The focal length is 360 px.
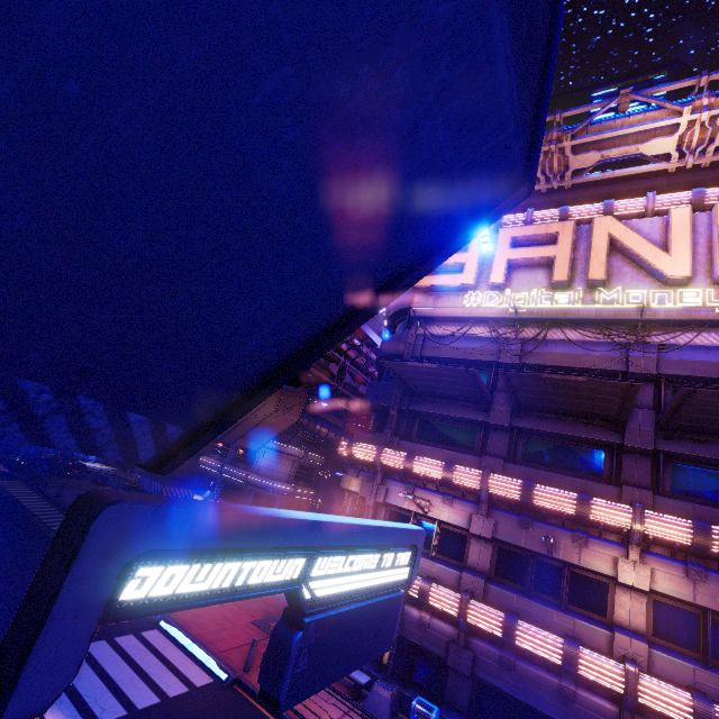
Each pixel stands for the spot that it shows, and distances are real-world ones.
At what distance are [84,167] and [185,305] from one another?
1.05m

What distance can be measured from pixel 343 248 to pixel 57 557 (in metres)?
2.68

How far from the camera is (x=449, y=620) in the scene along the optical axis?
1423 centimetres

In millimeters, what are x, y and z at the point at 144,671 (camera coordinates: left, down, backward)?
(7247, 10501, -12109)

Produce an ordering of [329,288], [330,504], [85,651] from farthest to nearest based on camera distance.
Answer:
1. [330,504]
2. [329,288]
3. [85,651]

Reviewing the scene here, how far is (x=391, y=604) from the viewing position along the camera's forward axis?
5.07m

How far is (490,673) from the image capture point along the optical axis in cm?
1291

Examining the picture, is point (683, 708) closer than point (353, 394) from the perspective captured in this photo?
Yes

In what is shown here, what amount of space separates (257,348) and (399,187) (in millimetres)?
1890

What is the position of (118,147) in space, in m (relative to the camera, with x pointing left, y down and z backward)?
(1.31, -1.15, -1.96)

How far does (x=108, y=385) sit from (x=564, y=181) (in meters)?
20.9

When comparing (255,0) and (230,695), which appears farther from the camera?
(230,695)

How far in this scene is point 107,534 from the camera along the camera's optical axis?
1932 millimetres

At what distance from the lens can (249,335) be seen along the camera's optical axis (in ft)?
10.7

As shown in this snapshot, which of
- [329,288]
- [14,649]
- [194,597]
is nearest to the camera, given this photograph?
[14,649]

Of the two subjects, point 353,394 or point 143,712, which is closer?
point 143,712

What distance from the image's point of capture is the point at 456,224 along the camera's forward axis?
3.33m

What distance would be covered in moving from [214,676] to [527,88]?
1811 centimetres

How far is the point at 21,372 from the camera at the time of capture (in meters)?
2.64

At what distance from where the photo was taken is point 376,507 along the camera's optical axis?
17.5 m

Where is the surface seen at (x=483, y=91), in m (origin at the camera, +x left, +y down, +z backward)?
(-0.88, -1.90, -2.55)

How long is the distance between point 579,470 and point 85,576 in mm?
16861

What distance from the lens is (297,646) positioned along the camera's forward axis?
11.0 ft
